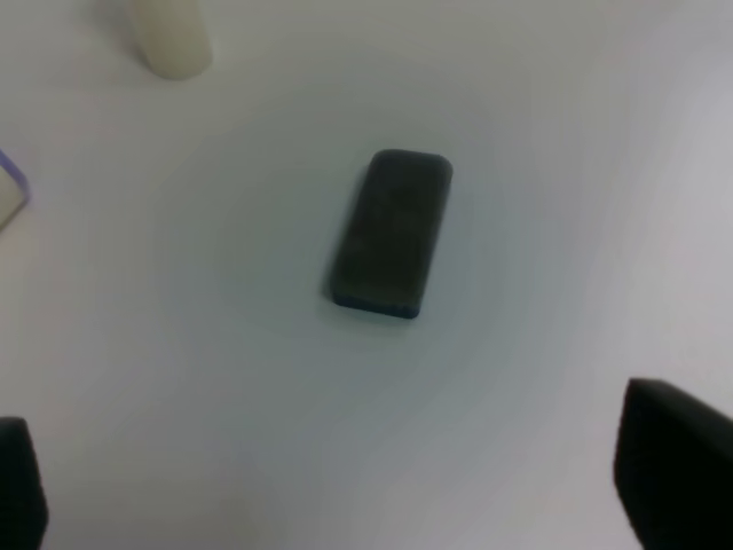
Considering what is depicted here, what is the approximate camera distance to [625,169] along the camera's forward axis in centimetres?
43.7

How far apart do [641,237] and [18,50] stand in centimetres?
46.1

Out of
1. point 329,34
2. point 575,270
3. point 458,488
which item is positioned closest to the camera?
point 458,488

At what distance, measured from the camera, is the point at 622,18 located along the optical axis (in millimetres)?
513

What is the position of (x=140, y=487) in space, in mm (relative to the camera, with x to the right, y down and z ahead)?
(-114, 97, 346)

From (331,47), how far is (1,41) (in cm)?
25.2

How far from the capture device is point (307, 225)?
427 millimetres

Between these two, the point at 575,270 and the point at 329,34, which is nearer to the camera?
the point at 575,270

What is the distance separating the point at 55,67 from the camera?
1.692 ft

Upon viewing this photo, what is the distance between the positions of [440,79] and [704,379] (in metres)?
0.261

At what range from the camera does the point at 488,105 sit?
1.553 feet

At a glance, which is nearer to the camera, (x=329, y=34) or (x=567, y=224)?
(x=567, y=224)

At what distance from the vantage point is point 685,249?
0.403m

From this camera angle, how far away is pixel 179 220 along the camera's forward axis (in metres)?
0.435

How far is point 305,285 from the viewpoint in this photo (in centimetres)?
40.4

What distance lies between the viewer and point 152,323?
39.6cm

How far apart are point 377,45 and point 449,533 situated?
0.346 metres

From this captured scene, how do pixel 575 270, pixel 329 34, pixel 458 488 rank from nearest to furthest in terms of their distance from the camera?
pixel 458 488
pixel 575 270
pixel 329 34

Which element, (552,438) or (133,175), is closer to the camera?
(552,438)

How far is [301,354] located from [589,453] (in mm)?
154

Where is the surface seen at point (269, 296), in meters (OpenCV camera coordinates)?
(-0.059, 0.004, 0.401)

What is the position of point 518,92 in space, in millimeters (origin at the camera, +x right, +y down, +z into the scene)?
(98, -134, 479)

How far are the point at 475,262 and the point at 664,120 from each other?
6.56 inches
